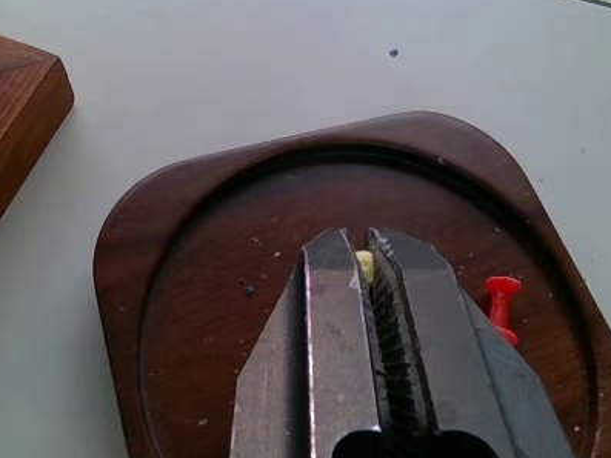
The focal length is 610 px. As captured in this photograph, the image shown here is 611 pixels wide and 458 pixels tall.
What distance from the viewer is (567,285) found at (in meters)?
0.135

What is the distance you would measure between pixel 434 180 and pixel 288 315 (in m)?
0.078

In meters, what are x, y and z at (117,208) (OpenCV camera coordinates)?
(-0.039, -0.004, 0.122)

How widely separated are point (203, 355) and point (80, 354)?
27 mm

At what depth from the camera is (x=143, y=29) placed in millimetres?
154

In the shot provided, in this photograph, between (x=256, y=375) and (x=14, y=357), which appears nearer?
(x=256, y=375)

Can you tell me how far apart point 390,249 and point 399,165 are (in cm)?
6.3

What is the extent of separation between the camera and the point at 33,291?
0.410 ft

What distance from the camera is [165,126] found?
0.474ft

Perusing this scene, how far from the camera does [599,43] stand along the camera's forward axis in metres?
0.179

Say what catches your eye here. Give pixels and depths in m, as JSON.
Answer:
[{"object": "tray", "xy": [223, 232], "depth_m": 0.129}, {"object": "red pushpin", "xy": [500, 303], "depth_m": 0.132}, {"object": "yellow pushpin", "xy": [363, 263], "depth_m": 0.087}]

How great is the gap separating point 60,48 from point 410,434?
0.131m

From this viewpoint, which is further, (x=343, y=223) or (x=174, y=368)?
(x=343, y=223)

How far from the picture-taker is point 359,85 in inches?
6.28

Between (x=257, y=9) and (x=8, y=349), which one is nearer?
(x=8, y=349)

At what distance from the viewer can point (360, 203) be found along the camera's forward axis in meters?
0.139

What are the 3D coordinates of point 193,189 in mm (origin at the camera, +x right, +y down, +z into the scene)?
(-24, -8, 128)

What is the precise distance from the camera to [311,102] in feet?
0.507
